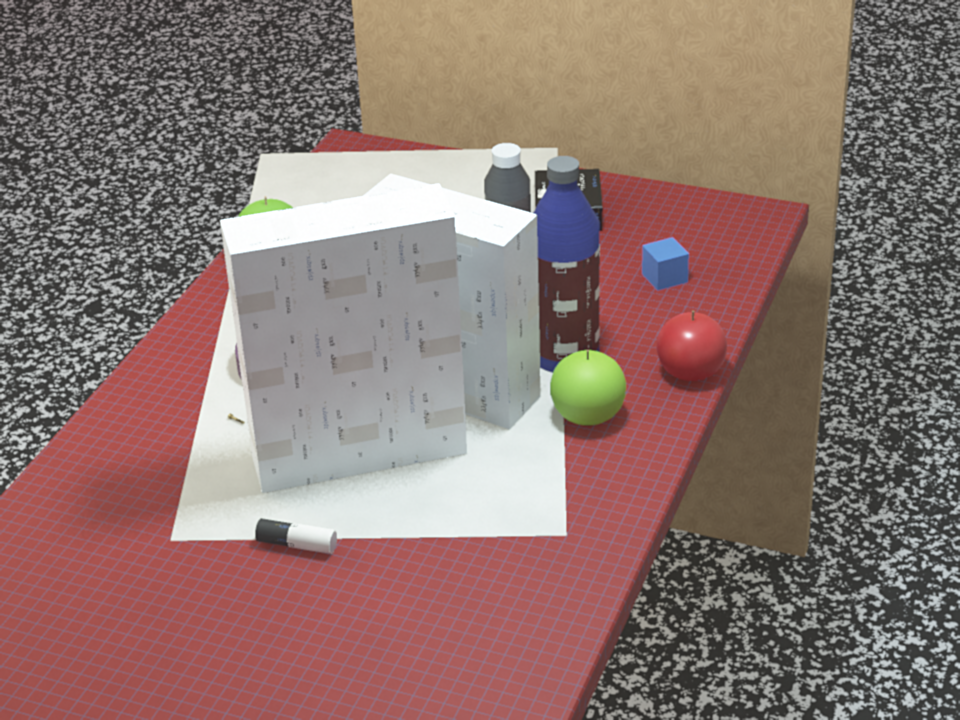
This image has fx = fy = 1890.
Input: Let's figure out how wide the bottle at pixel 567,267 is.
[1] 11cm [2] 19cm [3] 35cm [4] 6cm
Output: 4
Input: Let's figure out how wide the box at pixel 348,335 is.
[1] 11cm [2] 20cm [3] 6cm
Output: 2
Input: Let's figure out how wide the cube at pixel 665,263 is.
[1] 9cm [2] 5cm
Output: 2
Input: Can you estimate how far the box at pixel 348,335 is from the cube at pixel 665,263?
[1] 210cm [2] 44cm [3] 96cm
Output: 2
